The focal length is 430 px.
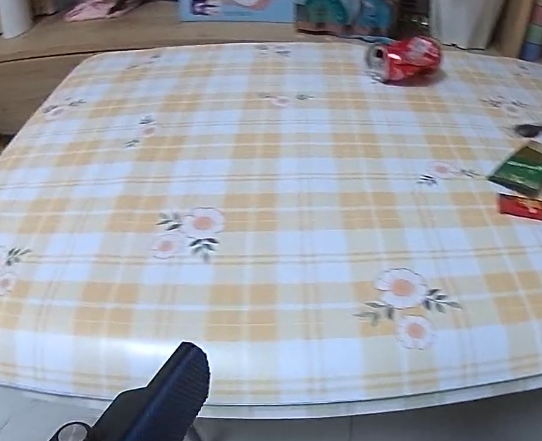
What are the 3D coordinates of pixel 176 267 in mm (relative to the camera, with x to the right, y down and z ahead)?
(-75, 36, 336)

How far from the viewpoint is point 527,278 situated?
30.5 cm

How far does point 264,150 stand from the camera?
447 millimetres

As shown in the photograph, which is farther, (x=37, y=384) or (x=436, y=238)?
(x=436, y=238)

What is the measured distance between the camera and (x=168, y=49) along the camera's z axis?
695mm

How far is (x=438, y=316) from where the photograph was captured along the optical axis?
286mm

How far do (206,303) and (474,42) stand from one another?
0.754 m

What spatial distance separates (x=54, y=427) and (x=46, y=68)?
0.791 metres

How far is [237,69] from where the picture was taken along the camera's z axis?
609mm

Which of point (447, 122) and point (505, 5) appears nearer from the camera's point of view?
point (447, 122)

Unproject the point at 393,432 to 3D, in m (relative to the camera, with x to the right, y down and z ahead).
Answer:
(0.198, 0.375, 0.679)

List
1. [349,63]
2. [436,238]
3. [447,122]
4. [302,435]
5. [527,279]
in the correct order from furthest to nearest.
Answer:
[302,435], [349,63], [447,122], [436,238], [527,279]

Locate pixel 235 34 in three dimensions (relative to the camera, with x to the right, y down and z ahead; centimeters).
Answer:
(-8.8, -37.0, 82.4)

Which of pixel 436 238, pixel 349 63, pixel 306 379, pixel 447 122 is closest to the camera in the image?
pixel 306 379

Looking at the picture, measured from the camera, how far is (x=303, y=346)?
0.280 m

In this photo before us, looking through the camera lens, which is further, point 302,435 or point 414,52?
point 302,435

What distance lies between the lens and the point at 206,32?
846 mm

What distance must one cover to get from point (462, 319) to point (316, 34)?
2.247 feet

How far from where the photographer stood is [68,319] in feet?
0.991

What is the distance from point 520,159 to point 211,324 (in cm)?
36.1

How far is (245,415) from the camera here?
0.911 ft

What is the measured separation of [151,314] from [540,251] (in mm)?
324

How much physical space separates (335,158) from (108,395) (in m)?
0.304
